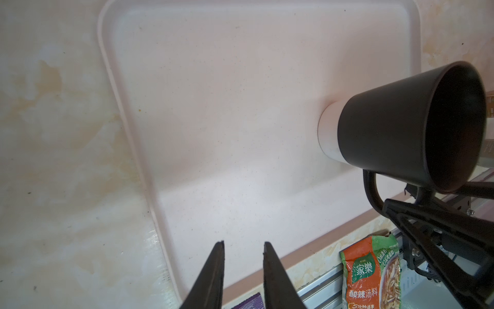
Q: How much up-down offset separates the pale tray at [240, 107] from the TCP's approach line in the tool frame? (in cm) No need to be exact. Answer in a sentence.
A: It's 5 cm up.
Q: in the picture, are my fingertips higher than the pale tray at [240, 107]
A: No.
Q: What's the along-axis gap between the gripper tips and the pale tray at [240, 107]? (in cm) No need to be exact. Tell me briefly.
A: About 11 cm along the axis.
